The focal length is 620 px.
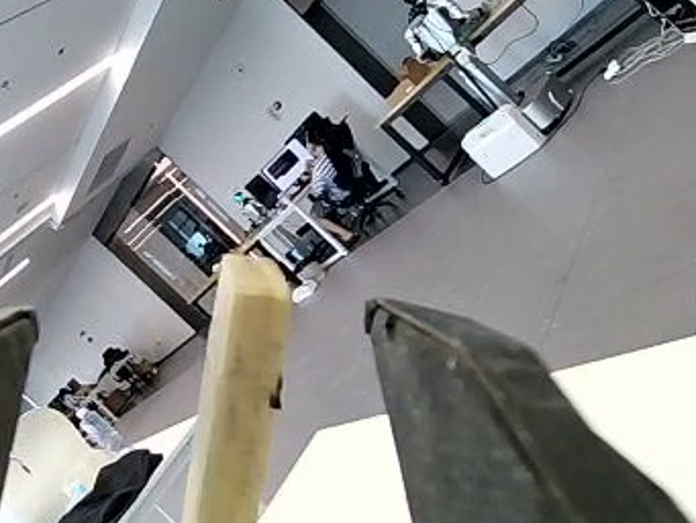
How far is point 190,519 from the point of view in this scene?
100mm

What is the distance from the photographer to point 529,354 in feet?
0.257

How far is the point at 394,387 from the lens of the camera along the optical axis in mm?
103

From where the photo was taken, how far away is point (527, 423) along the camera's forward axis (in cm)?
6.8

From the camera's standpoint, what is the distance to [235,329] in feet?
0.328

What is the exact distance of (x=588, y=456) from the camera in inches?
2.61
